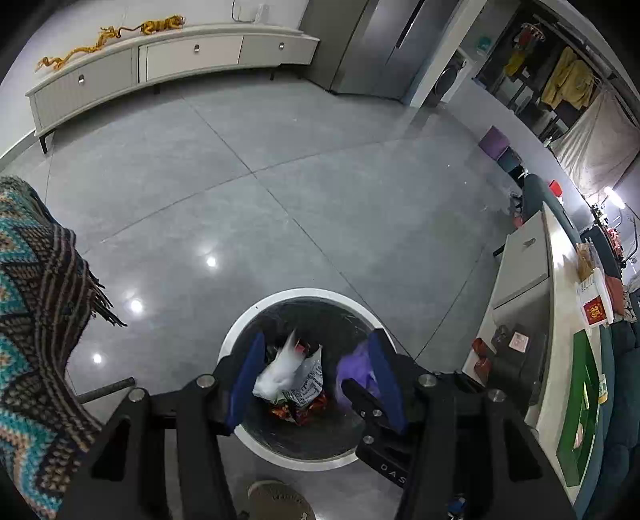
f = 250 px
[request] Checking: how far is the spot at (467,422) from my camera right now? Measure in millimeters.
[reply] Roughly 59 mm
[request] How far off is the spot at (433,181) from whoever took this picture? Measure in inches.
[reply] Roughly 46.3 in
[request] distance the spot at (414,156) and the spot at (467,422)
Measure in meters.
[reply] Roughly 1.503 m
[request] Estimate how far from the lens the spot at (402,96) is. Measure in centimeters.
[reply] Roughly 178.8 cm
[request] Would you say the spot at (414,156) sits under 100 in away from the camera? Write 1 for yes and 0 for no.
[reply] 1
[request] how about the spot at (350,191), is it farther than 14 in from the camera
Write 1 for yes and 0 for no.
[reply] 1
